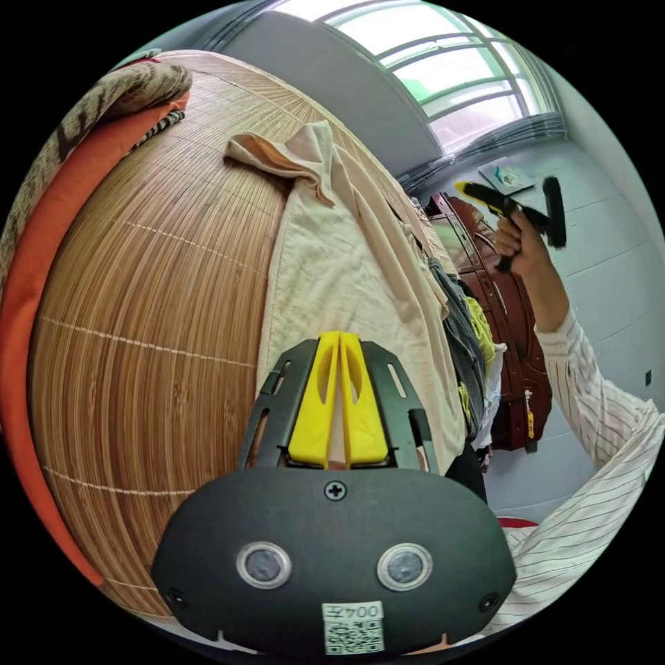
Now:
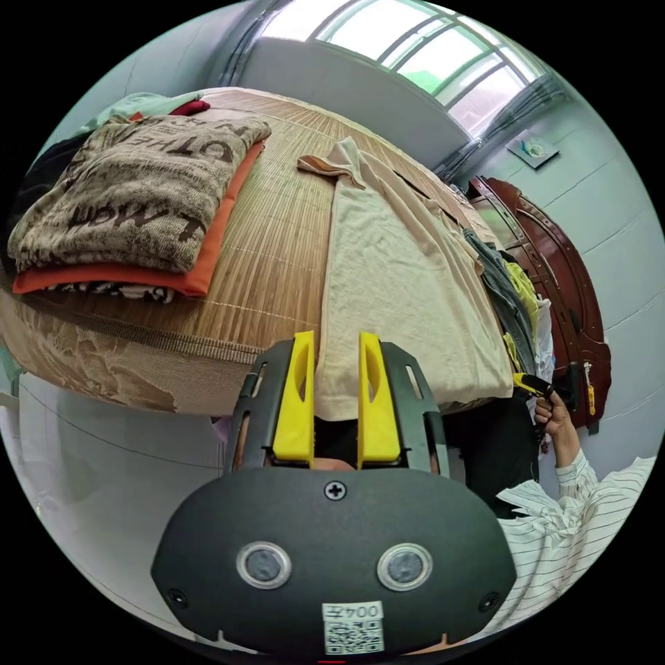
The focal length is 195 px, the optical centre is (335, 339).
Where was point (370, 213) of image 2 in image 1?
[339, 260]
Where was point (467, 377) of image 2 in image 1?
hidden
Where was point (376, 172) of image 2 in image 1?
[352, 180]
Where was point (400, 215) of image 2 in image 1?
[377, 255]
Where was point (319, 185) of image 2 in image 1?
[257, 196]
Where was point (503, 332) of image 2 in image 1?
[458, 383]
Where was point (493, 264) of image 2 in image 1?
[457, 305]
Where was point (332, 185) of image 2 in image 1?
[283, 196]
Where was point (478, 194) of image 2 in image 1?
[438, 212]
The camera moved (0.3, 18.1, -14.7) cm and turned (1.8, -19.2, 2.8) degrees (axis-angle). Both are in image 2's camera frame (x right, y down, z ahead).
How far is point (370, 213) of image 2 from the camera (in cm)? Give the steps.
In image 1: (339, 260)
Lens distortion: too large to triangulate
Depth ≈ 37.7 cm
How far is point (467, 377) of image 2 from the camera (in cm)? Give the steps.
In image 1: hidden, so can't triangulate
Depth ≈ 33.2 cm
